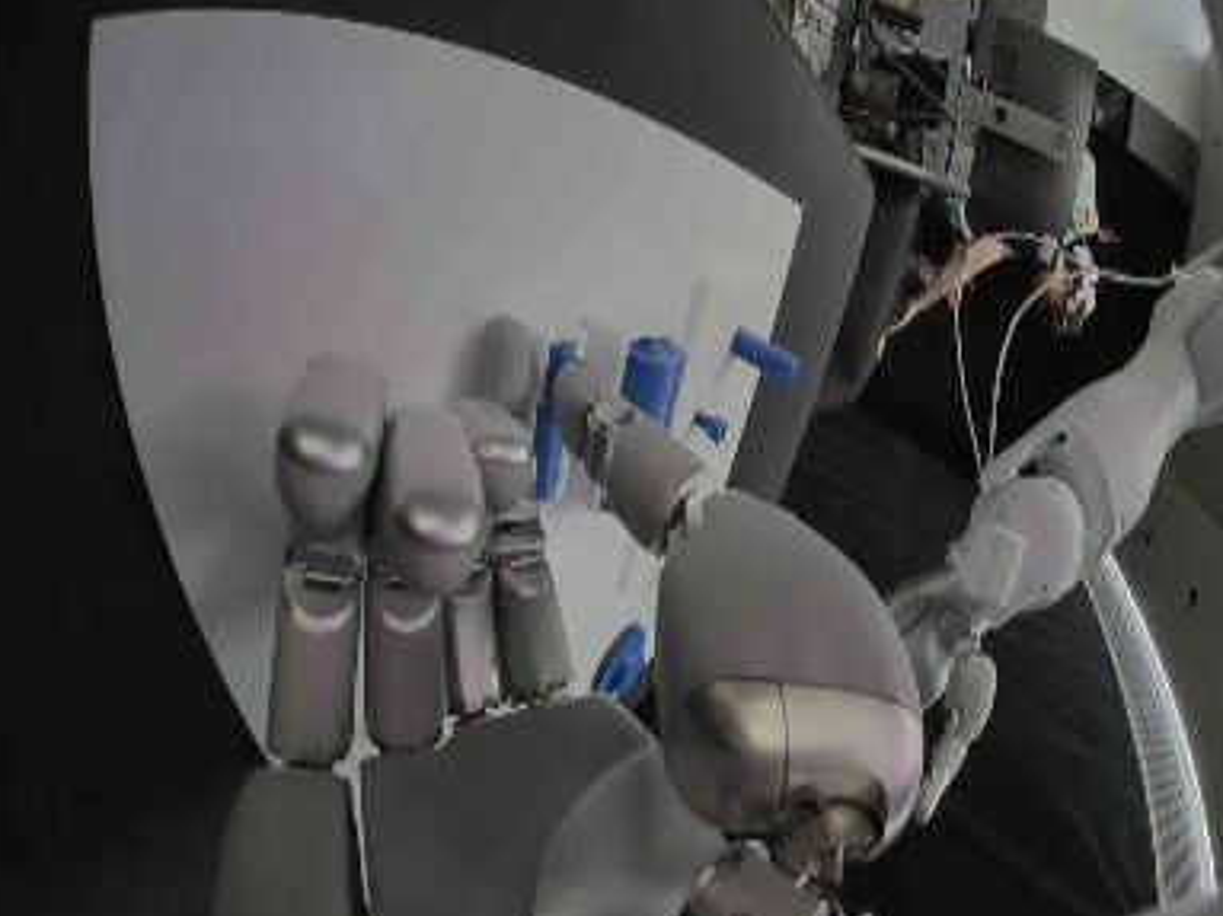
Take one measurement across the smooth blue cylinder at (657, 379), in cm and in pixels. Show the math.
Actual size ≈ 2.2 cm
Opposite edges: (623, 372), (679, 384)
Apparent size = √((679 - 623)² + (384 - 372)²) = 57 px
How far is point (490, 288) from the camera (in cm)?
11.6
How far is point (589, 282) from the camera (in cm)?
14.3
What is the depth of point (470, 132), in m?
0.093
